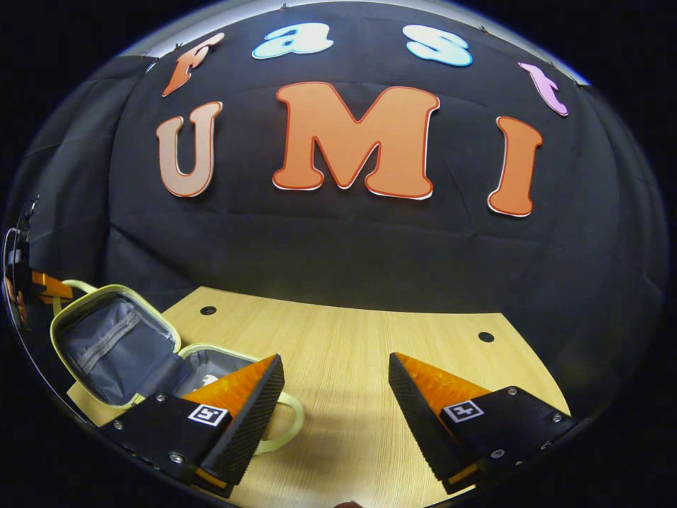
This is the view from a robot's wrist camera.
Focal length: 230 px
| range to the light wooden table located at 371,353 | 47.6 cm |
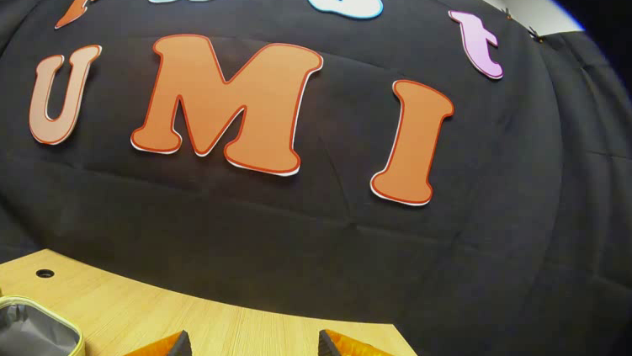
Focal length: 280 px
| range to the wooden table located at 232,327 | 46.8 cm |
